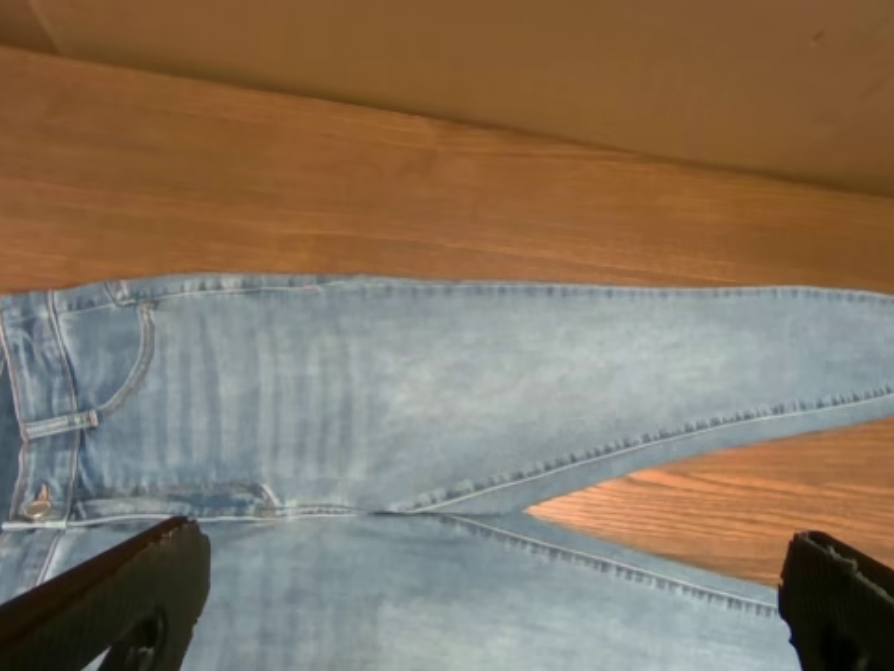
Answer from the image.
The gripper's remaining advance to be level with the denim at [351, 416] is 0.366 metres.
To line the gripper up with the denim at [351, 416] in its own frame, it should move 0.128 metres left and 0.218 metres down.
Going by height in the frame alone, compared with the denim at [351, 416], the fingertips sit lower.
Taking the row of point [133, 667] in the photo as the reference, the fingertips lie above it.
